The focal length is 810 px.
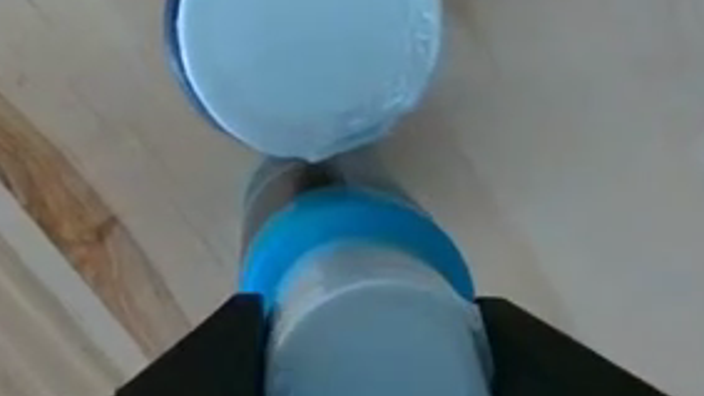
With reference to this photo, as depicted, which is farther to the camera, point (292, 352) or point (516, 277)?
point (516, 277)

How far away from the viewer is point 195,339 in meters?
0.089

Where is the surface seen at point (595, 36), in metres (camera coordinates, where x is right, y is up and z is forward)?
(0.055, 0.037, 0.187)

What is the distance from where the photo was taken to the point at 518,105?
0.618 feet

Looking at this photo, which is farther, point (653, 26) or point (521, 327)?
point (653, 26)

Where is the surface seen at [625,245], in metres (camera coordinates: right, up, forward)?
(0.066, -0.012, 0.199)

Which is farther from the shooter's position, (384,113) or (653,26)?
(653,26)

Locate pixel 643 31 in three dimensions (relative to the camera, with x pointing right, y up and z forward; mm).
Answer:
(66, 38, 189)

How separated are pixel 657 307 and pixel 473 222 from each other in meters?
0.053

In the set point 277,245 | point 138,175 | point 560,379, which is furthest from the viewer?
point 138,175

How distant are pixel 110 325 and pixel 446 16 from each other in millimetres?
105

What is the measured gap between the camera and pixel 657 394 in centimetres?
7.8

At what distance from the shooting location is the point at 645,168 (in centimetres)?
19.6

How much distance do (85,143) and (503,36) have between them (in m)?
0.097

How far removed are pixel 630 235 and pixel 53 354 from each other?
14.1 centimetres

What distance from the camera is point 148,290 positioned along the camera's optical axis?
0.185 m

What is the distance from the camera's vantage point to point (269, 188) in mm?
154

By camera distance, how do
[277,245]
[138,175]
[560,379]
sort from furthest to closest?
[138,175] → [277,245] → [560,379]

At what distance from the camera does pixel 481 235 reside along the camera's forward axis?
7.62 inches

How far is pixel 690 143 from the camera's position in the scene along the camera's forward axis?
0.196 m

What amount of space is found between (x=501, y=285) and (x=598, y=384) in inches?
4.67

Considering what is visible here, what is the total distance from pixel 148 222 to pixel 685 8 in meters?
0.132

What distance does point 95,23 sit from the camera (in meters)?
0.172
